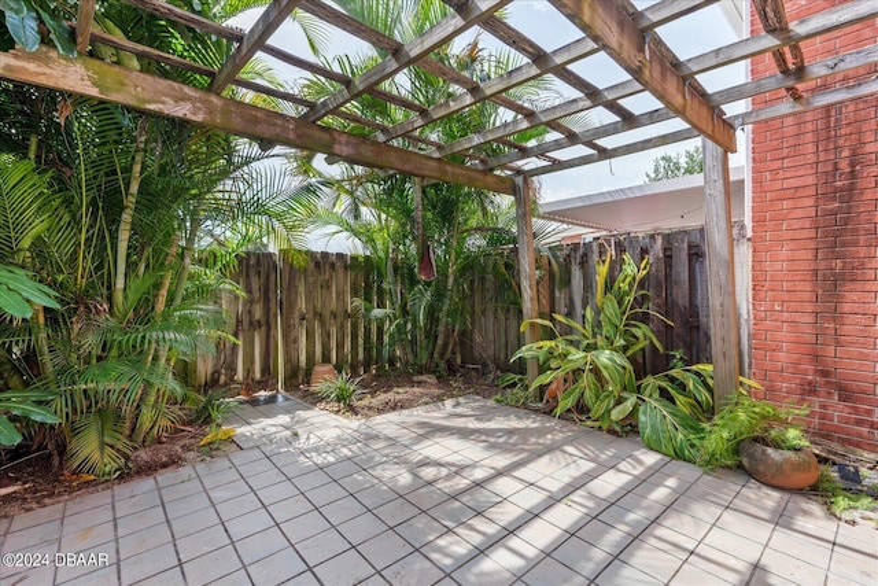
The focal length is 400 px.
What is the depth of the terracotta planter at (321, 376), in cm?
448.8
